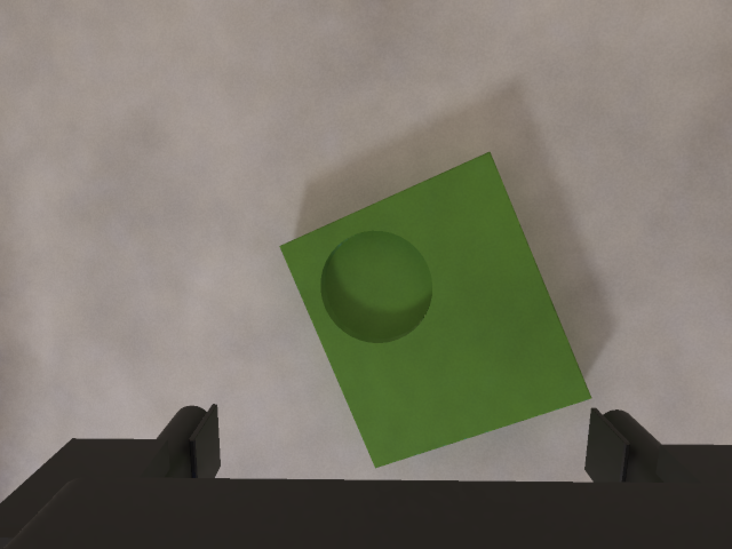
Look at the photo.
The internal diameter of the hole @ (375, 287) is 4.0 cm.
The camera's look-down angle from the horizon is 77 degrees.
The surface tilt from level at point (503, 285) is 0 degrees.
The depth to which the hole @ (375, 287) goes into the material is 0.7 cm.
